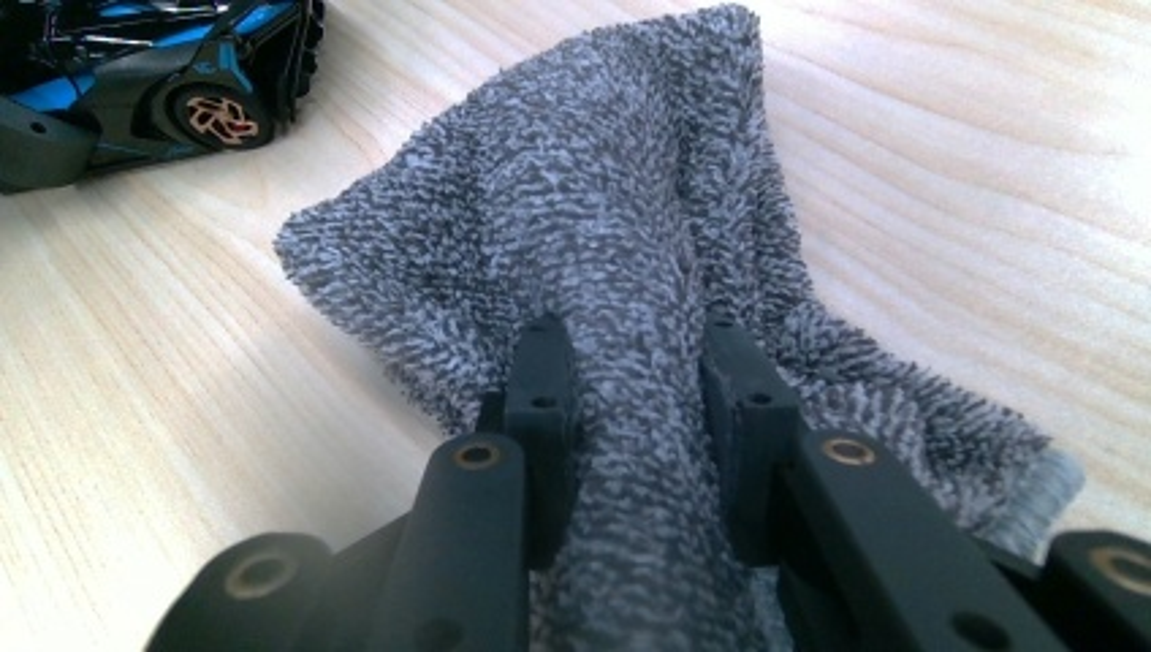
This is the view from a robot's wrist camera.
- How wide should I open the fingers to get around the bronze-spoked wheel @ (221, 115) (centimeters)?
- Around 2.3 cm.
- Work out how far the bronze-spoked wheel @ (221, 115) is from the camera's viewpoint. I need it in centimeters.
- Around 15.2 cm.
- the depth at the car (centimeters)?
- Around 14.3 cm.
